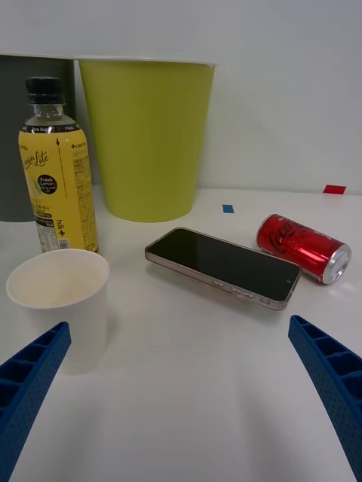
Question: which one is more distant the yellow bottle at (54, 156) or the light green bin at (148, 134)
Answer: the light green bin

Question: Give me the width of the light green bin at (148, 134), please.
Answer: about 16.4 cm

Question: need distance the phone at (262, 279) to the yellow bottle at (54, 156)
Answer: about 23.0 cm

Question: What's the camera's distance to the red can at (320, 257)?
Answer: about 33.7 cm

Question: distance camera the phone at (262, 279)
Answer: about 29.5 cm

